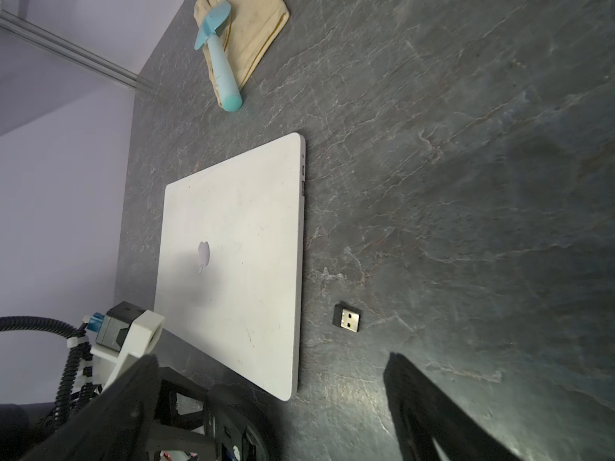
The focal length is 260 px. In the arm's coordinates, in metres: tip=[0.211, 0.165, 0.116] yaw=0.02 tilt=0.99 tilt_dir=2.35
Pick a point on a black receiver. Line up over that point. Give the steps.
Black receiver: pixel (346, 317)
Going straight down, the gripper lands at: (391, 332)
Error right in the picture ~ -0.029 m
Error up in the picture ~ 0.006 m
Picture right, in the arm's axes = (cos(yaw), sin(yaw)) = (cos(0.02), sin(0.02)) = (1.000, 0.020)
Picture up, in the arm's axes = (-sin(yaw), cos(yaw)) = (-0.020, 1.000)
Move = error right * picture right + error up * picture up = -0.029 * (1.000, 0.020) + 0.006 * (-0.020, 1.000) = (-0.029, 0.005) m
Goal = tip + move = (0.211, 0.165) + (-0.029, 0.005) = (0.182, 0.170) m
Distance to move = sqrt((-0.029)**2 + 0.005**2) = 0.029 m
Lined up already (within 0.02 m)? 0.029 >= 0.02, so no
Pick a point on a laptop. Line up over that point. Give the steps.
Laptop: pixel (230, 256)
Going straight down, the gripper lands at: (391, 332)
Error right in the picture ~ -0.163 m
Error up in the picture ~ 0.053 m
Picture right, in the arm's axes = (cos(yaw), sin(yaw)) = (cos(0.02), sin(0.02)) = (1.000, 0.020)
Picture up, in the arm's axes = (-sin(yaw), cos(yaw)) = (-0.020, 1.000)
Move = error right * picture right + error up * picture up = -0.163 * (1.000, 0.020) + 0.053 * (-0.020, 1.000) = (-0.164, 0.050) m
Goal = tip + move = (0.211, 0.165) + (-0.164, 0.050) = (0.047, 0.215) m
Distance to move = sqrt((-0.164)**2 + 0.050**2) = 0.171 m
Lined up already (within 0.02 m)? 0.171 >= 0.02, so no
